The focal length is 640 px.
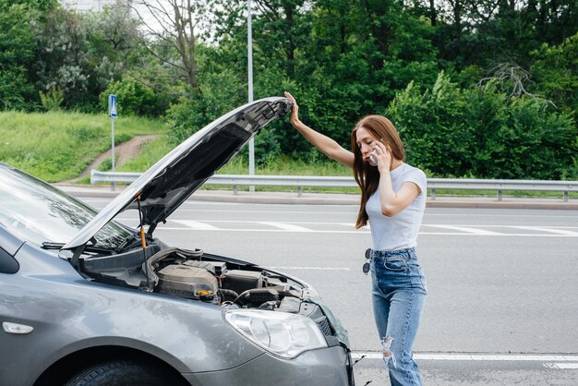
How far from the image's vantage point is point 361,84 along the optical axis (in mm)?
29922

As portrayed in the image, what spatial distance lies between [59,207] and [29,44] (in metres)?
36.8

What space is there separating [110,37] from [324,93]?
19336 millimetres

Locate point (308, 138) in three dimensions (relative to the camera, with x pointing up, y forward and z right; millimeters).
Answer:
(354, 4160, 128)

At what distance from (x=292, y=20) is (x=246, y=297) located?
2740cm

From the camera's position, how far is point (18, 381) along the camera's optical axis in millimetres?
2561

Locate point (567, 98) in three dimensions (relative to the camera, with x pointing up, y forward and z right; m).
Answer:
(4.16, 28.38, 12.25)

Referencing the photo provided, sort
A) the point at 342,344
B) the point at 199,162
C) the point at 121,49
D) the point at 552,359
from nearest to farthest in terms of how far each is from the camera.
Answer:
the point at 342,344, the point at 199,162, the point at 552,359, the point at 121,49

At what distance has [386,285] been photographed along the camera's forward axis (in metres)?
3.39

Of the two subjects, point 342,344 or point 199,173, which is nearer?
point 342,344

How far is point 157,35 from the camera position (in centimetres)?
3056

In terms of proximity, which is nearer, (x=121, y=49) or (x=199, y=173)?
(x=199, y=173)

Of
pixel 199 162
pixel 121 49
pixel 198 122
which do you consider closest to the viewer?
pixel 199 162

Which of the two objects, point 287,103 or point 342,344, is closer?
point 342,344

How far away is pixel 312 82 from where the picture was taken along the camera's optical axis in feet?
95.8

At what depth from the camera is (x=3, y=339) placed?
256 cm

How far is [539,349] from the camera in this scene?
5.25 meters

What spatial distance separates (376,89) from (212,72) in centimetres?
768

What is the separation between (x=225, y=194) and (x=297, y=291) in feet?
50.0

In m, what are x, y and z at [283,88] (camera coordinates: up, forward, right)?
(4.45, 27.36, -0.22)

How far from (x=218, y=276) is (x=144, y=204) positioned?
1.87 ft

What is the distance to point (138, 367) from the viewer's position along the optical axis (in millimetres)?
2607

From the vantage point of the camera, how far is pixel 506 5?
33.3 metres
